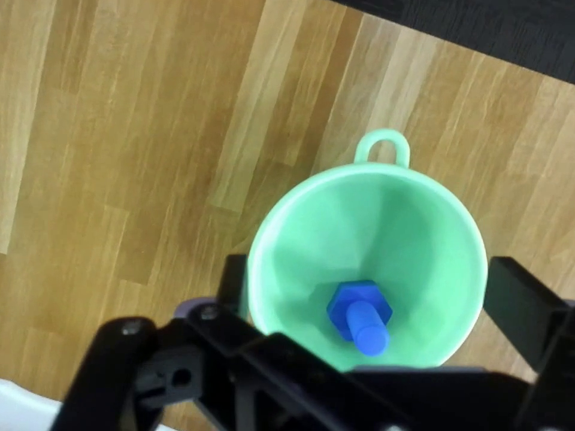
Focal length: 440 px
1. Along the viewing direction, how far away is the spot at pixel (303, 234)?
33.8 cm.
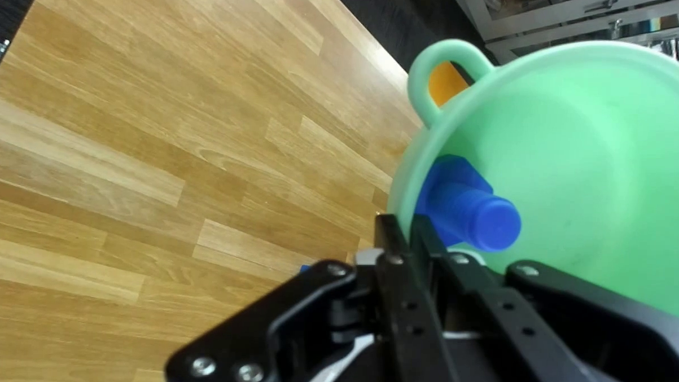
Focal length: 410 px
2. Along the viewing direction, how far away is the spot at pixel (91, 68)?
33.4 cm.
